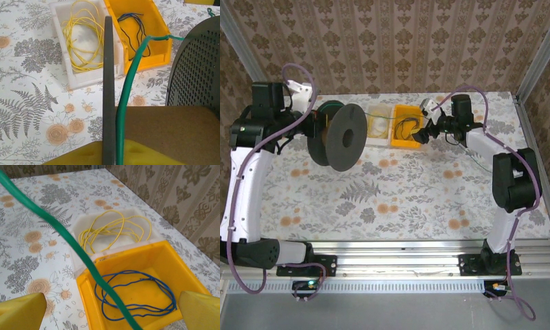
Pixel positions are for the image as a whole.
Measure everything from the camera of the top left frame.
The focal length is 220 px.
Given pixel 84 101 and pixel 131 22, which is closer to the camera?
pixel 84 101

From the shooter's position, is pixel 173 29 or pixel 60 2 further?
pixel 173 29

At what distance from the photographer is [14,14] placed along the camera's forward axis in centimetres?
51.6

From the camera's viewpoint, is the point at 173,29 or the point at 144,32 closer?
the point at 144,32

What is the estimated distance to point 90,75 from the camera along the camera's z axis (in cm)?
45.4

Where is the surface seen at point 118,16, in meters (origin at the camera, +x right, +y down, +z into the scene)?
(0.024, -0.172, 0.567)

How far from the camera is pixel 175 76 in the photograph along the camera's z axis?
0.19 meters

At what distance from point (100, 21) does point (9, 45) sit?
0.693 ft

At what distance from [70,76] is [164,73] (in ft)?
0.78

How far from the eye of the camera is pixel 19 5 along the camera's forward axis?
0.53 meters

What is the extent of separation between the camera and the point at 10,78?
45.6cm

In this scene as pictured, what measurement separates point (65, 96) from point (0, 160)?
0.17 m

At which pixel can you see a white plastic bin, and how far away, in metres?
(89, 80), 0.459 metres

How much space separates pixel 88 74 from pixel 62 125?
0.372ft

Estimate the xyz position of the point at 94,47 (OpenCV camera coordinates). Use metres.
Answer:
(-0.038, -0.085, 0.526)

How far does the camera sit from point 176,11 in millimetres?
632

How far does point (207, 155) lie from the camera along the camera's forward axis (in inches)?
4.54

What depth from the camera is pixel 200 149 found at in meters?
0.12
